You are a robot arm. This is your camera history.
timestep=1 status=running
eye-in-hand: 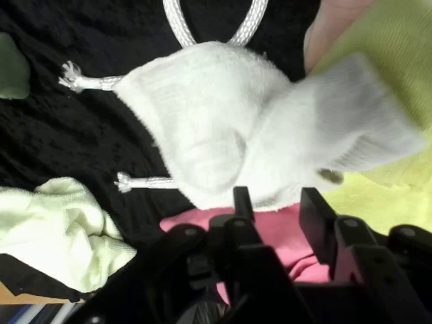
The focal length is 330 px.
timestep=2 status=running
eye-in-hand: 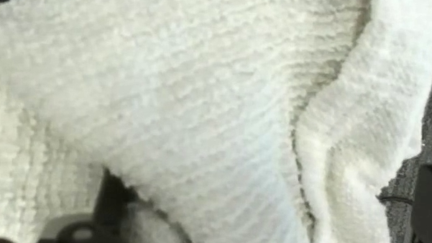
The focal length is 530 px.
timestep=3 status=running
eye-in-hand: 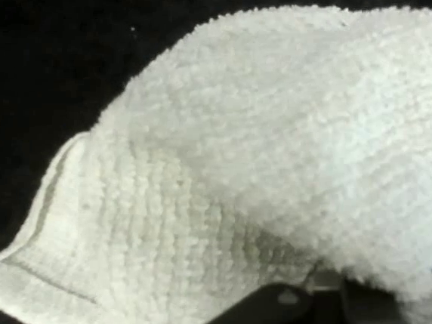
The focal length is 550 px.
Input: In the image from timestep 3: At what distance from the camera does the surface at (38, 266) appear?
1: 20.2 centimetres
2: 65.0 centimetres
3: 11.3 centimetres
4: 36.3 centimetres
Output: 1
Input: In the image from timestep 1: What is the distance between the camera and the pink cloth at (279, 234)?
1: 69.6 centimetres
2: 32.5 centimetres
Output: 2
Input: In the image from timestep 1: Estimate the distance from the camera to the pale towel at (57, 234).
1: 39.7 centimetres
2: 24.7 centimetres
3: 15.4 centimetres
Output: 1
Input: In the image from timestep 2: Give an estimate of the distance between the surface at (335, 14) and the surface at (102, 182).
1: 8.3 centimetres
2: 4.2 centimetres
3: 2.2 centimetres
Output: 1
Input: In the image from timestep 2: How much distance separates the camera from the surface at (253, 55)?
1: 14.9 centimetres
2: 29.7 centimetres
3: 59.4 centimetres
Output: 1
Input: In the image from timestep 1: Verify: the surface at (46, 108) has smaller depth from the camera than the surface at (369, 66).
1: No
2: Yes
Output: 1
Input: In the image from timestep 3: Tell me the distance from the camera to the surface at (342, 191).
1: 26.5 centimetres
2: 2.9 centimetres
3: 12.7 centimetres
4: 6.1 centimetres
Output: 3
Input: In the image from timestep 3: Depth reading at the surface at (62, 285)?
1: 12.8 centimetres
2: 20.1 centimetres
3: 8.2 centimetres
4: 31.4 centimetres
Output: 2
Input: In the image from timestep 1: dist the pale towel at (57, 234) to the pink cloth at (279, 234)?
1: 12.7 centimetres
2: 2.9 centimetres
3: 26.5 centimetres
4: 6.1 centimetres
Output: 3
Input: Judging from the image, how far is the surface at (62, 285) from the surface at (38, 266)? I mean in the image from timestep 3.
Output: 1.1 centimetres
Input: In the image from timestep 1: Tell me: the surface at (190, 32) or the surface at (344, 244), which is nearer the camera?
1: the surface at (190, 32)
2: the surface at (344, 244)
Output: 2
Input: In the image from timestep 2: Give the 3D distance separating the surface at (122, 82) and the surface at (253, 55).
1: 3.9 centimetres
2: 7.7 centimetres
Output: 1
